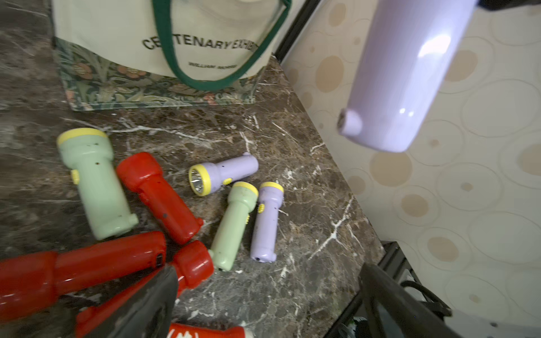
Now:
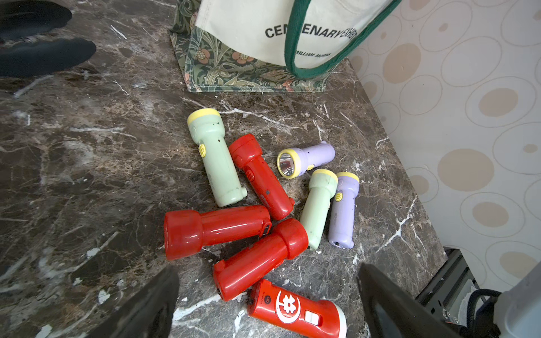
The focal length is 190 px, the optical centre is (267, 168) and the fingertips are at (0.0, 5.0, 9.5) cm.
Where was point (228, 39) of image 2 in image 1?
[105, 52]
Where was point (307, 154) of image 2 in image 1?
[221, 168]
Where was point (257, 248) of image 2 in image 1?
[139, 286]
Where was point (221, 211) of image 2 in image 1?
[95, 246]
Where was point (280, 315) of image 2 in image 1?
out of view
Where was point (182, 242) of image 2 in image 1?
[18, 298]
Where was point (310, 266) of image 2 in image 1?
[228, 289]
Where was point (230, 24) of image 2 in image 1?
[100, 35]
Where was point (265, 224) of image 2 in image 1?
[155, 254]
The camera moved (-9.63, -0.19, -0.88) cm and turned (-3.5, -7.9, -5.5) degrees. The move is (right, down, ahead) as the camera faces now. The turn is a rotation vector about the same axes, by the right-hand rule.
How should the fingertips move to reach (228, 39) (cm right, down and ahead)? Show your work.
Same point in image 1: (105, 52)
Lens distortion: small
Without the rotation = (105, 52) rotated by (3.5, 7.9, 5.5) degrees = (152, 35)
Shift in x = 152 - 228 = -76 px
Pixels from centre = 152 - 267 = -115 px
Depth = (focal length * move right - pixels from centre * move ahead) / shift = (190 * (-9.63) - (-115) * (-0.88)) / (-76) = (-1829.7 - 101.2) / (-76) = -1930.9 / (-76) = 25.4 cm
Right of the camera ~ -5.2 cm
Down from the camera ~ -16.2 cm
Offset = (right, down, depth) - fingertips = (-5.2, -16.2, 25.4) - (0.0, 5.0, 9.5) = (-5.2, -21.2, 15.9) cm
Would the fingertips close on that exact spot? no
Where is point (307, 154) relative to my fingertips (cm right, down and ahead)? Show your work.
Same point in image 1: (221, 168)
Lens distortion: small
Without the rotation = (221, 168) rotated by (3.5, 7.9, 5.5) degrees = (249, 153)
Shift in x = 249 - 307 = -58 px
Pixels from centre = 249 - 267 = -18 px
Depth = (focal length * move right - pixels from centre * move ahead) / shift = (190 * (-9.63) - (-18) * (-0.88)) / (-58) = (-1829.7 - 15.84) / (-58) = -1845.54 / (-58) = 31.8 cm
Right of the camera = (x - centre x) * depth / focal length = (307 - 267) * 31.8 / 190 = 6.7 cm
Down from the camera = (y - centre y) * depth / focal length = (154 - 168) * 31.8 / 190 = -2.3 cm
Offset = (right, down, depth) - fingertips = (6.7, -2.3, 31.8) - (0.0, 5.0, 9.5) = (6.7, -7.3, 22.3) cm
Would the fingertips close on that exact spot? no
